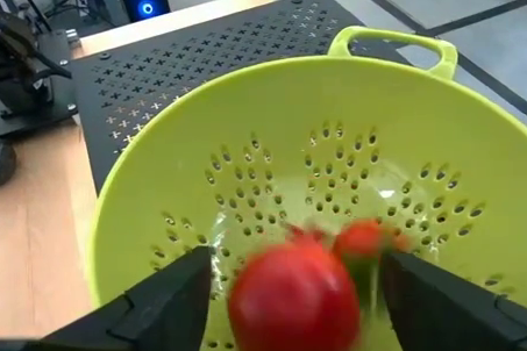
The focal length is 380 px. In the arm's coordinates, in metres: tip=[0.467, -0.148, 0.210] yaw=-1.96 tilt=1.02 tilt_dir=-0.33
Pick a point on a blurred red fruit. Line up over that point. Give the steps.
Blurred red fruit: at (294, 313)
Going straight down, the gripper lands at: (301, 281)
Gap right in the picture: about -0.002 m
Gap up in the picture: about -0.007 m
Picture right, in the arm's axes = (cos(yaw), sin(yaw)) = (cos(-1.96), sin(-1.96)) = (-0.379, -0.925)
Picture up, in the arm's axes = (-sin(yaw), cos(yaw)) = (0.925, -0.379)
Move = gap right * picture right + gap up * picture up = -0.002 * (-0.379, -0.925) + (-0.007) * (0.925, -0.379) = (-0.006, 0.005) m
Target = tip + move = (0.467, -0.148) + (-0.006, 0.005) = (0.461, -0.143) m
Distance to move = sqrt((-0.006)^2 + 0.005^2) = 0.008 m
Lined up before the move (within 0.02 m)? 0.008 < 0.02, so yes
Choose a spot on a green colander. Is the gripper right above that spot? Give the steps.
Green colander: at (499, 214)
Going straight down, the gripper lands at: (301, 281)
Gap right in the picture: about 0.074 m
Gap up in the picture: about 0.029 m
Picture right, in the arm's axes = (cos(yaw), sin(yaw)) = (cos(-1.96), sin(-1.96)) = (-0.379, -0.925)
Picture up, in the arm's axes = (-sin(yaw), cos(yaw)) = (0.925, -0.379)
Move = gap right * picture right + gap up * picture up = 0.074 * (-0.379, -0.925) + 0.029 * (0.925, -0.379) = (-0.001, -0.079) m
Target = tip + move = (0.467, -0.148) + (-0.001, -0.079) = (0.466, -0.227) m
Distance to move = sqrt((-0.001)^2 + (-0.079)^2) = 0.079 m
Lined up (within 0.02 m)? 0.079 >= 0.02, so no
